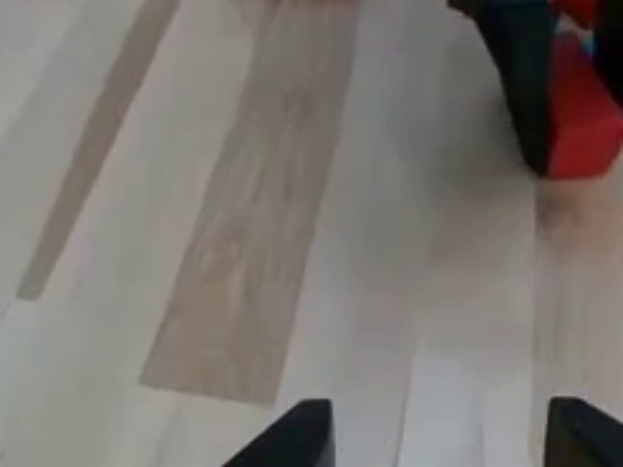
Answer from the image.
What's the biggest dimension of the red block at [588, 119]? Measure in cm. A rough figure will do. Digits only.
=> 5
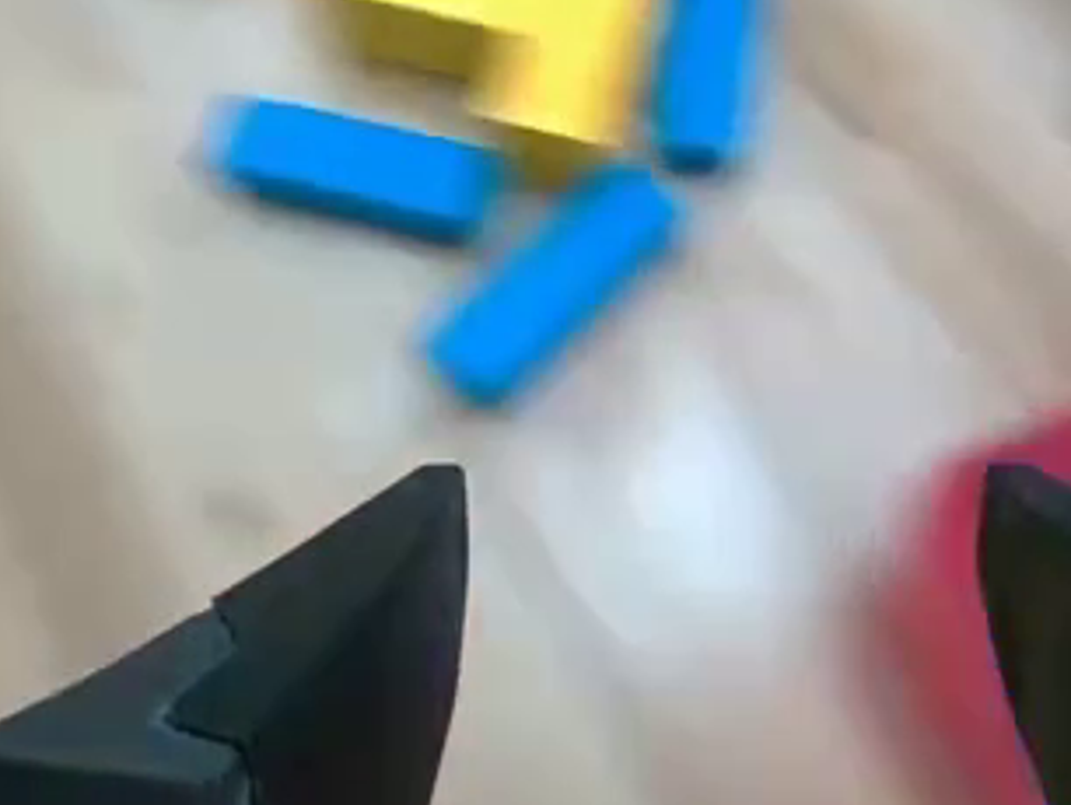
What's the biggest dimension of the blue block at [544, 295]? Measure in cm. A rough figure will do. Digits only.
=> 7
